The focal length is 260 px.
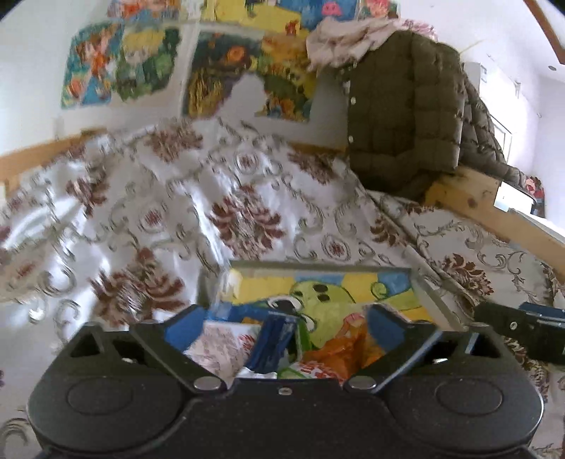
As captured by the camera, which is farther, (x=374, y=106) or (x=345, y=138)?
(x=345, y=138)

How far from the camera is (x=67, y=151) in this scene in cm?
51.9

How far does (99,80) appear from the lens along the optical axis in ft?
2.276

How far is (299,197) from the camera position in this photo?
2.055 feet

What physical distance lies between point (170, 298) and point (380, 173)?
72.3 centimetres

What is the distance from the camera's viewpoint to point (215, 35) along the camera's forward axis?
30.40 inches

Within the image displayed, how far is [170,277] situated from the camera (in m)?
0.360

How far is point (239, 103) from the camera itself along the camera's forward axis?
93.9 centimetres

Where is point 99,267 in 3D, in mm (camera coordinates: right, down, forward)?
(-288, 36, 333)

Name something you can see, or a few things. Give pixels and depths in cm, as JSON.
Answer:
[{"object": "white packet", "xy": [226, 348], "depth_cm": 26.1}]

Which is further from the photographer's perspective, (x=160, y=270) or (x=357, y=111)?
(x=357, y=111)

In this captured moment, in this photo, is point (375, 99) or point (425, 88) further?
point (375, 99)

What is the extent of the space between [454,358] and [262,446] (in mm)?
60

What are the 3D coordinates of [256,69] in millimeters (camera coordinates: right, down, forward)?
(-119, -700, 891)

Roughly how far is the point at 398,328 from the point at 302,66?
3.743 ft

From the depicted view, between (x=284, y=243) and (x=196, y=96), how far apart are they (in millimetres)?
742

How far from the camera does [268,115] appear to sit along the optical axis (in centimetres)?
99.7

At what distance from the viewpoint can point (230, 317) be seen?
0.349 metres
